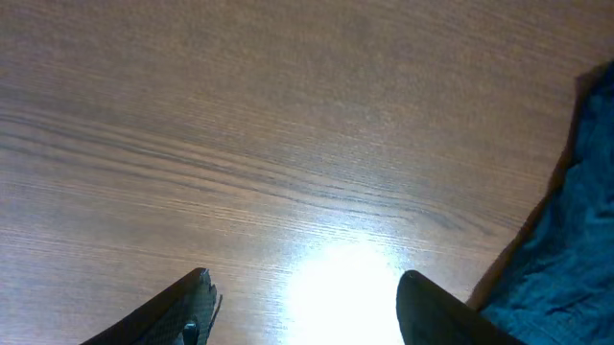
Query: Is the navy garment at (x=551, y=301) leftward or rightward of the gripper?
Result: Right
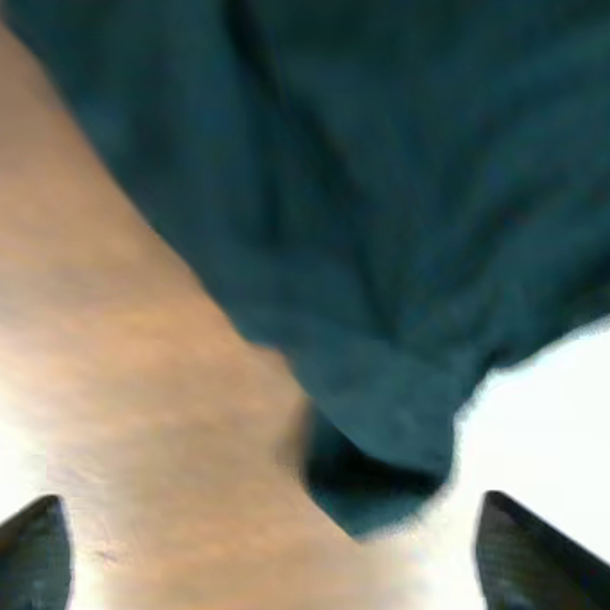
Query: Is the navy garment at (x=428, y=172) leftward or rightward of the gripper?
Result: Right
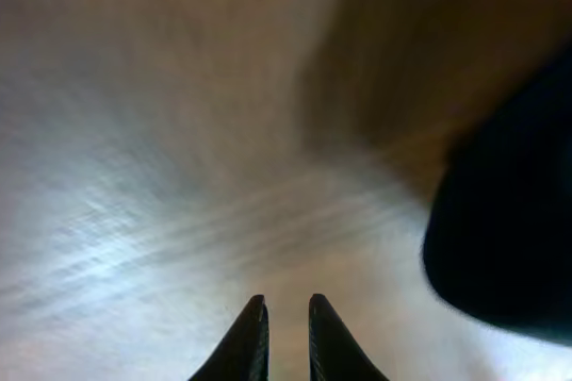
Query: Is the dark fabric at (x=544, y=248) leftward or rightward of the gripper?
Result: Right
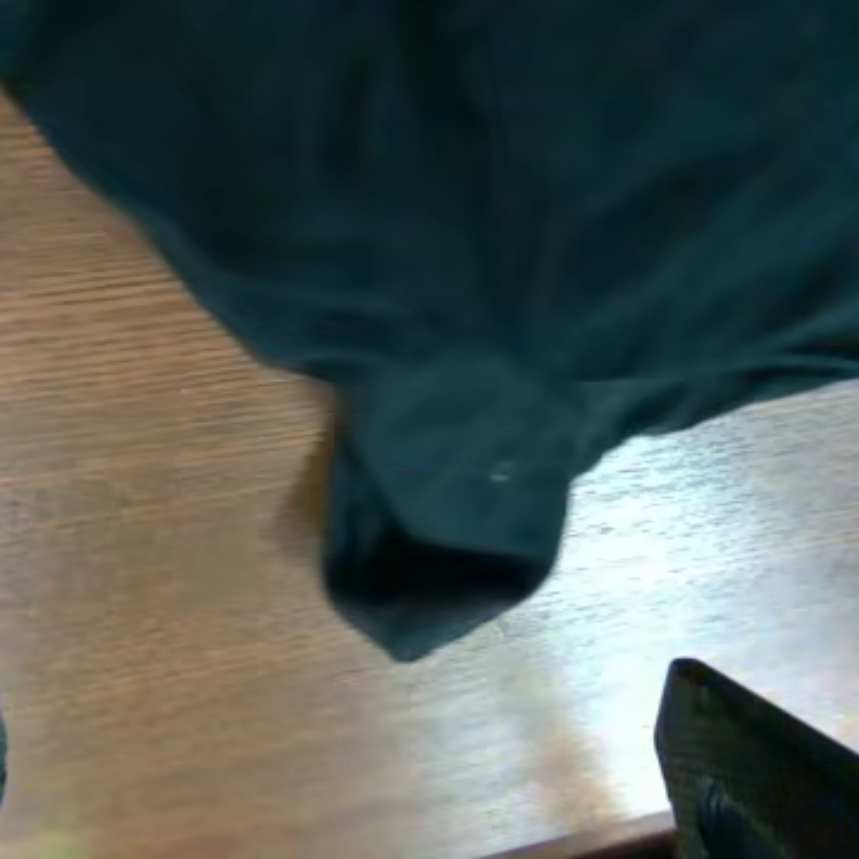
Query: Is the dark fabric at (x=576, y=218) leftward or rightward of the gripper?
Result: Right
